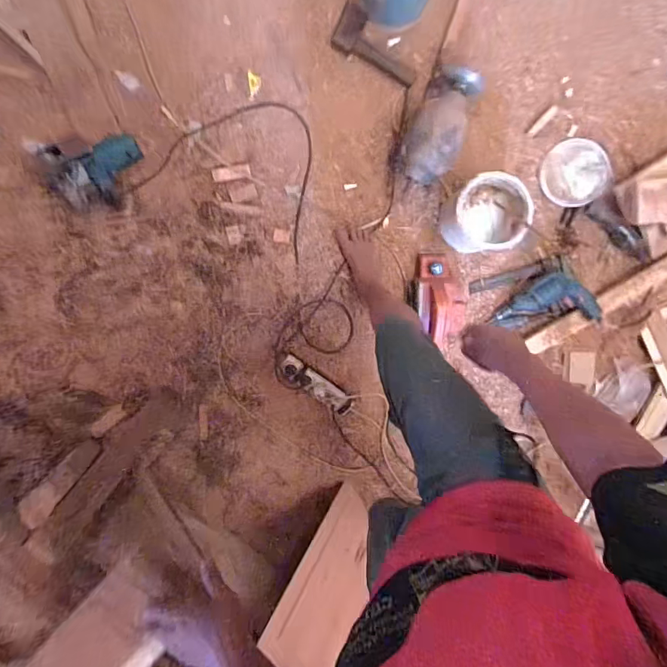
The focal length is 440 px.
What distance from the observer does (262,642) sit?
3.582 ft

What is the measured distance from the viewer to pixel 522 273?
1303mm

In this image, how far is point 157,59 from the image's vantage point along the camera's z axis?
1.300 meters

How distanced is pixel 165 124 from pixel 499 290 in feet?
3.640

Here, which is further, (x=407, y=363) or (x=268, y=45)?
(x=268, y=45)

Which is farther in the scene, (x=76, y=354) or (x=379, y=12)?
(x=76, y=354)

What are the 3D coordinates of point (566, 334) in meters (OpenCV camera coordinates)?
(0.706, 0.003, 1.344)

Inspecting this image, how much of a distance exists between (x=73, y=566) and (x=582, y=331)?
1417mm

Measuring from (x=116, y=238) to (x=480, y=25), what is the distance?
1.233 meters

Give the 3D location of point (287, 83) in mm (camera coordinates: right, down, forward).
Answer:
(-132, -709, 1259)

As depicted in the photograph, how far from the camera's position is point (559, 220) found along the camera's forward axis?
4.428ft

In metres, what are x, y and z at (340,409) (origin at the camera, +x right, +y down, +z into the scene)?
(0.022, 0.237, 1.391)

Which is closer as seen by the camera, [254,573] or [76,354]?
[76,354]

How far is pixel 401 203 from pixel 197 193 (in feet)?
2.002

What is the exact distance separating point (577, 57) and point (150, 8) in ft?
4.099

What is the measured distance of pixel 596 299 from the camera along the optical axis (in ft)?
4.328

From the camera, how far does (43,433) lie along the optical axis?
122.2cm

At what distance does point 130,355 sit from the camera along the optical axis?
1378 millimetres

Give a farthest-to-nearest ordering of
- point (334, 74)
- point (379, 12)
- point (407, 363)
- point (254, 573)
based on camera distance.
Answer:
1. point (254, 573)
2. point (334, 74)
3. point (379, 12)
4. point (407, 363)

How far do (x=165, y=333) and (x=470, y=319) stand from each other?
37.43 inches

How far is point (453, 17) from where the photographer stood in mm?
1247

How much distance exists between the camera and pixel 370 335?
54.06 inches

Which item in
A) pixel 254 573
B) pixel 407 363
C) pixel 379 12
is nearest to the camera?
pixel 407 363
